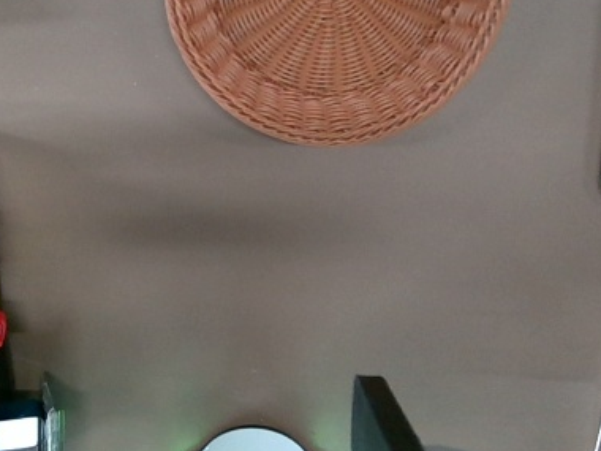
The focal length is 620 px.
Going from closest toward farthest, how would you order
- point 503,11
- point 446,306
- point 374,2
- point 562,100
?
1. point 503,11
2. point 374,2
3. point 562,100
4. point 446,306

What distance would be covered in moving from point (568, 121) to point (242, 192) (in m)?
0.326

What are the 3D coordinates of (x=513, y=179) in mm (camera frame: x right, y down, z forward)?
(212, -47, 645)

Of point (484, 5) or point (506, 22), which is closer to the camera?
point (484, 5)

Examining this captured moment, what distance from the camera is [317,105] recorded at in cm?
58.9

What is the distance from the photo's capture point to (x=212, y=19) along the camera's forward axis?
556 millimetres

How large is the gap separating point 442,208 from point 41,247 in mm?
435

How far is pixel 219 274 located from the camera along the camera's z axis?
0.677m

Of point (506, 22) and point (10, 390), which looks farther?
point (10, 390)

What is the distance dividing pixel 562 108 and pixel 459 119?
96 mm

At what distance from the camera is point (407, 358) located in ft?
2.374

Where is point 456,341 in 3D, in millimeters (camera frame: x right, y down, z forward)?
(170, 127, 716)

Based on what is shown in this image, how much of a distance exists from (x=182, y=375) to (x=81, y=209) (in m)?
0.233

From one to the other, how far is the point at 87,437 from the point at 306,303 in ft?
1.098

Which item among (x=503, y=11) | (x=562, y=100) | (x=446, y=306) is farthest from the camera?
(x=446, y=306)

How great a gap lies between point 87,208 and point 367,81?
32.1cm

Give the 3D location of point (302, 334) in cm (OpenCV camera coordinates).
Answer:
(0.1, 12.3, 70.9)

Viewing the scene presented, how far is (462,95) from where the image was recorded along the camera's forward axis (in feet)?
2.002

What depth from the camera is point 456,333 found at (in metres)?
0.713

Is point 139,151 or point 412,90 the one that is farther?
point 139,151

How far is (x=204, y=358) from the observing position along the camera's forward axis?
0.719 metres

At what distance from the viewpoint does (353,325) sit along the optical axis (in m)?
0.706

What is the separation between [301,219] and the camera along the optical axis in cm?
65.5
